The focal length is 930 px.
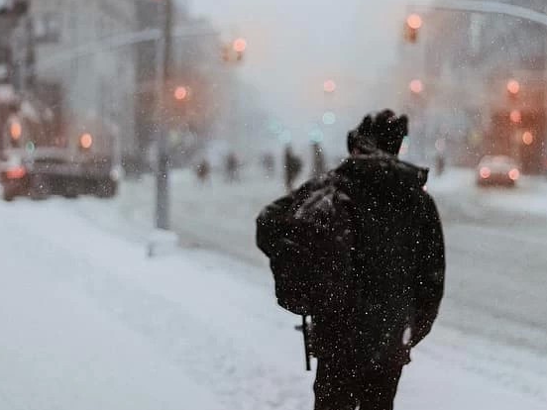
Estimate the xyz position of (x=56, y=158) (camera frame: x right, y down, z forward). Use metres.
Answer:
(-7.00, -1.50, 30.49)

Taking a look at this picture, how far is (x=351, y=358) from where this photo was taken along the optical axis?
12.6 ft

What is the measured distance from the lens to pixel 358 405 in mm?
4565

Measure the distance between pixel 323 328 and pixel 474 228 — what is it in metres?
17.5

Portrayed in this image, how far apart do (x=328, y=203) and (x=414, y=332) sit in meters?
0.68

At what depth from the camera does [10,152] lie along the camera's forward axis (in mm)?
30033

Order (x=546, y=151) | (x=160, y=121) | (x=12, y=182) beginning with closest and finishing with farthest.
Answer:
(x=160, y=121) < (x=12, y=182) < (x=546, y=151)

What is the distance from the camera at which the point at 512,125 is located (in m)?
74.2

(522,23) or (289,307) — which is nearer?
(289,307)

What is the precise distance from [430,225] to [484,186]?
42.9 meters

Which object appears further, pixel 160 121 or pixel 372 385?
pixel 160 121

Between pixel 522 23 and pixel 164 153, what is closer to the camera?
pixel 164 153

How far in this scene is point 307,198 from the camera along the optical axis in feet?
12.8

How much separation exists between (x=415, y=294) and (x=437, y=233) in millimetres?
282

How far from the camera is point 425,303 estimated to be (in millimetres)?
3909

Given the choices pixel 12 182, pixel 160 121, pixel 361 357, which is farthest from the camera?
pixel 12 182

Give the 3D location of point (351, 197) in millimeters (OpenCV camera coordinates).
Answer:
(317, -30, 3787)

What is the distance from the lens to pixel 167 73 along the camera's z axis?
15.8 meters

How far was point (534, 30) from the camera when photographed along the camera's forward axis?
6549cm

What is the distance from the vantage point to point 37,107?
61.8m

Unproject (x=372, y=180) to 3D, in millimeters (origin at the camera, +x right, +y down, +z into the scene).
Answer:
(400, -98, 3760)

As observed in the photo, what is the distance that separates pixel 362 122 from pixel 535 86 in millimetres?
65769

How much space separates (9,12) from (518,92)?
119ft
